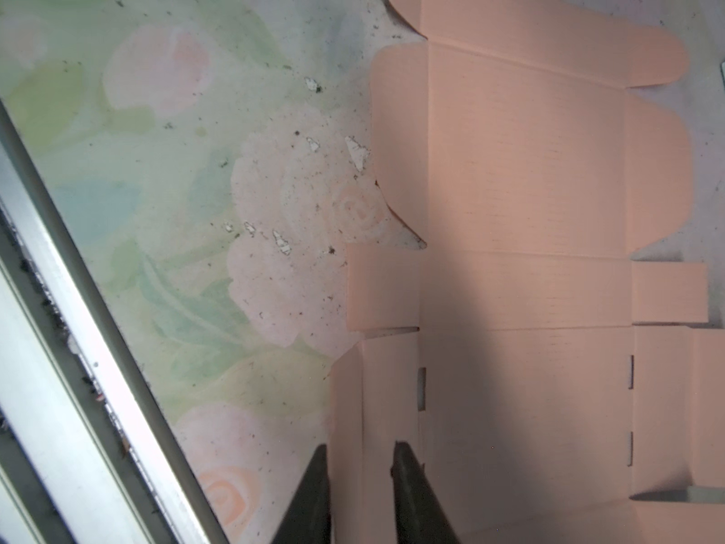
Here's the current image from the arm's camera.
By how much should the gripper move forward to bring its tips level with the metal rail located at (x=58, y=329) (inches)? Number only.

1.4

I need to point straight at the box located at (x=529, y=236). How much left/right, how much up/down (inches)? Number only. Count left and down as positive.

-3.9, -1.2

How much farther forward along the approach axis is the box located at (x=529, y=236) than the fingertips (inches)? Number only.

4.2

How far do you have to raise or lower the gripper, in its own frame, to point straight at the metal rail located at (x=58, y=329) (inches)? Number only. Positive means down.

-0.8

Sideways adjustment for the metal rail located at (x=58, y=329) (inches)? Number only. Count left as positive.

4.5

